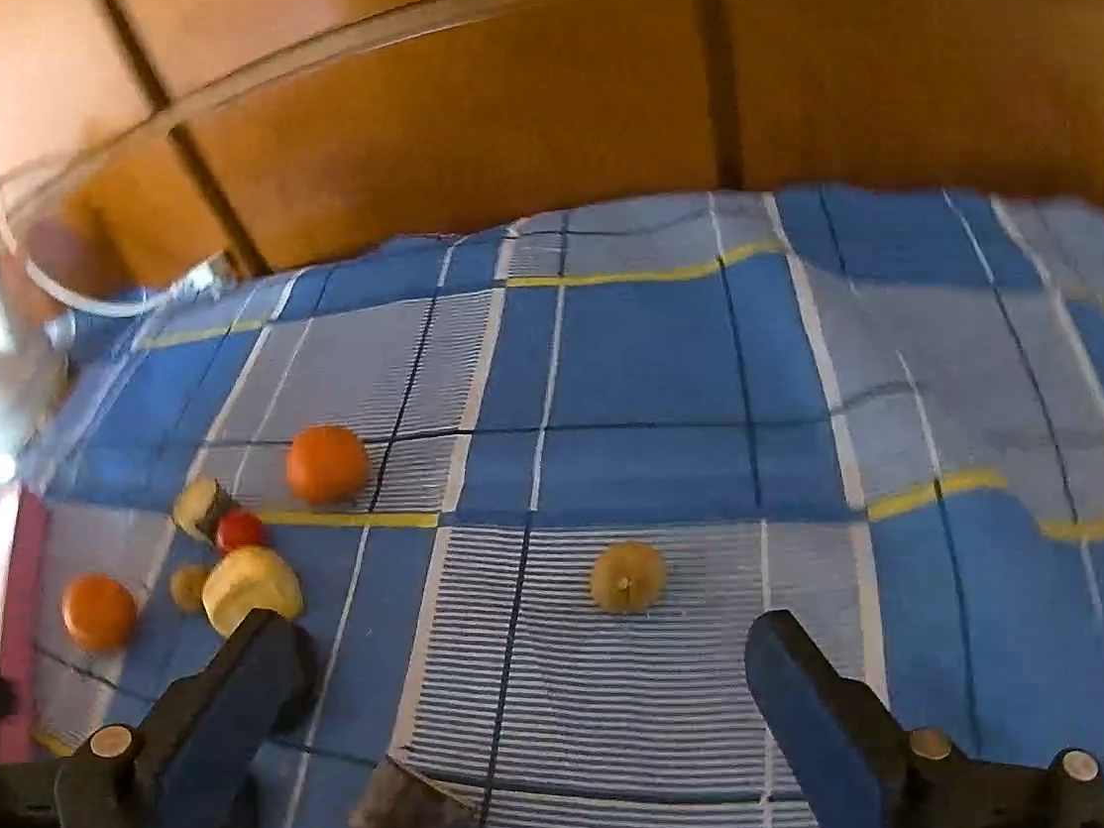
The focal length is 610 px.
**Could you tell me the width of the small tan fruit seen at [632, 572] (m)? Return JSON.**
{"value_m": 0.027}

**I want to know how far the small tan fruit seen at [632, 572] is from the camera. Use m. Return JSON.**
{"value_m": 0.203}

